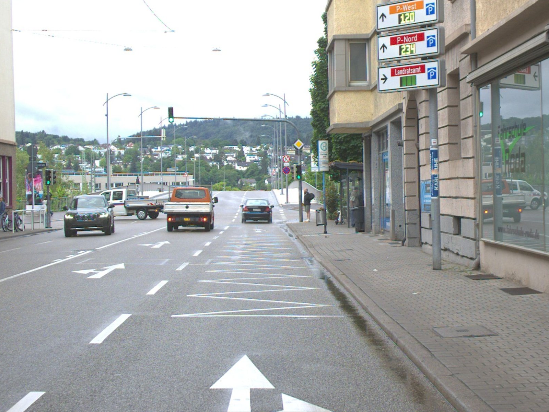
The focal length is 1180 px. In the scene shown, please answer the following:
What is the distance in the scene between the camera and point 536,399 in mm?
8724

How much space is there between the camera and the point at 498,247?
19.7 metres

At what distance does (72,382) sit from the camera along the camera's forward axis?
10.1 meters

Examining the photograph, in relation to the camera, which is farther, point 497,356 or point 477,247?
point 477,247

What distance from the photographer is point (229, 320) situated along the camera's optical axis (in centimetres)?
1510

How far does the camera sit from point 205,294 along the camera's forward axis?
18.6 m

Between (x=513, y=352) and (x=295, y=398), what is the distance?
2775mm

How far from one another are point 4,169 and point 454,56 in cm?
3903

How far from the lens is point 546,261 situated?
16.3 metres

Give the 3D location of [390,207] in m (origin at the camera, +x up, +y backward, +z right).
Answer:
(-0.04, -38.34, 3.80)

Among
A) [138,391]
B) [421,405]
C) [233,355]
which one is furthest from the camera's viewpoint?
[233,355]

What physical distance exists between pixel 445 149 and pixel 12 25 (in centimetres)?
4041

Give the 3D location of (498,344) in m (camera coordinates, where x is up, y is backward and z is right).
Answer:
(-1.37, -11.76, 2.24)

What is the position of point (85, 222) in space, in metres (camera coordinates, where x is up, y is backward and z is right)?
(-0.68, -47.81, -7.67)

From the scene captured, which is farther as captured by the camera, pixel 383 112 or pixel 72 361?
pixel 383 112

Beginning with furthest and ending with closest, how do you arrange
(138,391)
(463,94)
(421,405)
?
(463,94)
(138,391)
(421,405)

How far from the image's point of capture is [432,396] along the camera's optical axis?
31.3ft

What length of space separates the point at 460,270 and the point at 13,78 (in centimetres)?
4319

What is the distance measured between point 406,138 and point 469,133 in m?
10.5

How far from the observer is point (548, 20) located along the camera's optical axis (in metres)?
15.6

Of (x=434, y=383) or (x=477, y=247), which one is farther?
(x=477, y=247)

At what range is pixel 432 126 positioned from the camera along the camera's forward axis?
26.9 meters

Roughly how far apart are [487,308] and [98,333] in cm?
514
